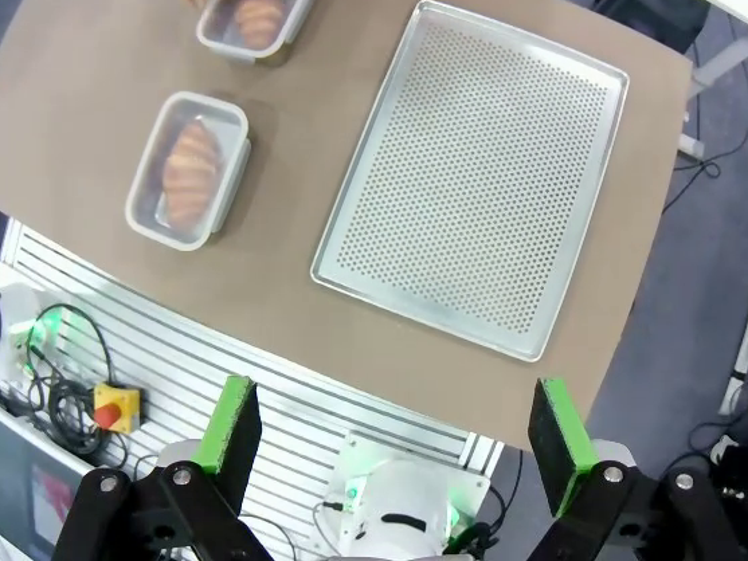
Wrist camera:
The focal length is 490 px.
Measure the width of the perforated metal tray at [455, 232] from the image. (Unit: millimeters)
306 mm

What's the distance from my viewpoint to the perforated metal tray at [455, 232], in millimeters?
599 mm

